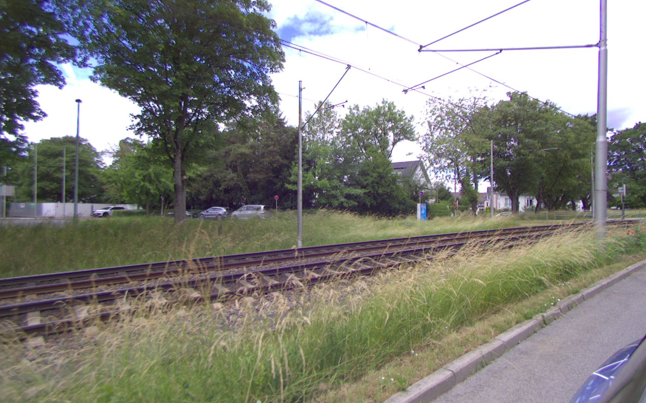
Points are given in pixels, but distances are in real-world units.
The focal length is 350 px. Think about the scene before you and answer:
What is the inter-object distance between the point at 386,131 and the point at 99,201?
51.4 meters

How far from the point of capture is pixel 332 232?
20.1 m

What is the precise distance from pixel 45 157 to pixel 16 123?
54424 millimetres

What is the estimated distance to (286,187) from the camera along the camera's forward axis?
41.9 metres

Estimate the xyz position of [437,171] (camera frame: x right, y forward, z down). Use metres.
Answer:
(9.60, 29.83, -2.48)

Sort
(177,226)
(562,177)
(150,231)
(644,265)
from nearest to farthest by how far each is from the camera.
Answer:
(644,265)
(150,231)
(177,226)
(562,177)

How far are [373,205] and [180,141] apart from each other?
97.5ft

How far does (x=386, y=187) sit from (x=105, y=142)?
126 ft

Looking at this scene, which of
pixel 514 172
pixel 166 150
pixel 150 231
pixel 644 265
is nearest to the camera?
pixel 644 265

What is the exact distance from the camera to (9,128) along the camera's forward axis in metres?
13.3

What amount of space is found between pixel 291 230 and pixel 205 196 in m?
30.2

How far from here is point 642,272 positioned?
23.9ft

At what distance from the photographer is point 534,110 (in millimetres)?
36551

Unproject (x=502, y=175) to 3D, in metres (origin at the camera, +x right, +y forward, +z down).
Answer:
(22.30, 44.03, -3.11)

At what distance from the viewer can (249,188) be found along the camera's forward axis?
1897 inches

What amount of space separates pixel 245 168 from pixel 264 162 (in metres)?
7.28

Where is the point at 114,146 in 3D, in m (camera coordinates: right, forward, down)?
(-29.05, 48.94, -7.36)

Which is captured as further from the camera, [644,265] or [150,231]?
[150,231]

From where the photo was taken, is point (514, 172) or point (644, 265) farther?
point (514, 172)

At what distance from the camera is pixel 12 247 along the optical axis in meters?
12.4

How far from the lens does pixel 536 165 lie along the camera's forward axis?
36.3 m

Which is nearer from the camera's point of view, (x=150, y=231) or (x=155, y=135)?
(x=150, y=231)

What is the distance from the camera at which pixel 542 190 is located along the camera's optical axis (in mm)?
44122
